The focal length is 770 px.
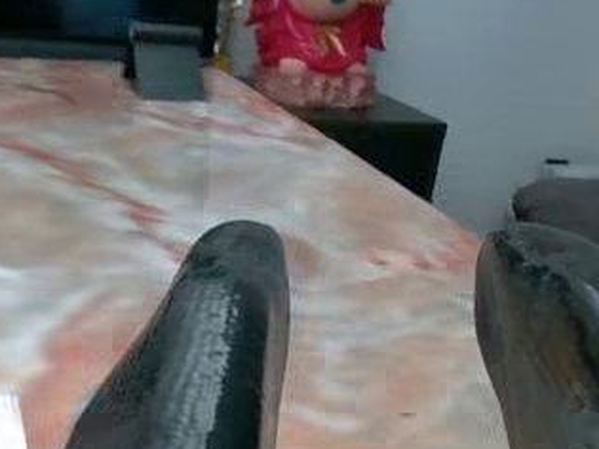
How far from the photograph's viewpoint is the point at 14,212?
0.436 metres

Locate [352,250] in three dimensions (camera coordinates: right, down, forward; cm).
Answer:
(3.0, 1.5, 44.8)

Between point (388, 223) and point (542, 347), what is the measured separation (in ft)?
1.393

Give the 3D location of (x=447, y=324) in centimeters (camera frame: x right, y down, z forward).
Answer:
(7.2, 4.9, 37.3)

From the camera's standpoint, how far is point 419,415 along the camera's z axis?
293mm

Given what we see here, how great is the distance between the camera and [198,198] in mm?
498

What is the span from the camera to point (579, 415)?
68 mm

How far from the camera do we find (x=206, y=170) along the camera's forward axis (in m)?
0.560

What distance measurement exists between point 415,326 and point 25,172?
0.941ft

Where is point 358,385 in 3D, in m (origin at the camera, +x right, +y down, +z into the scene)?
(0.024, 0.065, 0.307)

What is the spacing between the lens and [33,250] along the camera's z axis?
15.25 inches

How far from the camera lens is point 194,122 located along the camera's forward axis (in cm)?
71.0

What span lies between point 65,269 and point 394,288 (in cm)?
16.8

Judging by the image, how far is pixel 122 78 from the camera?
863 millimetres

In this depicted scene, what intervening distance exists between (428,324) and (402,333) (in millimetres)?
20

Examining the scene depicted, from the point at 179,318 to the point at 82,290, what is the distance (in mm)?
299

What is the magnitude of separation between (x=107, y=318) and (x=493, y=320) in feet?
0.862

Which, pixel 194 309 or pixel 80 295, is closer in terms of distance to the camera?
pixel 194 309

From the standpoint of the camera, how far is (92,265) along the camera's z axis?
0.379 metres
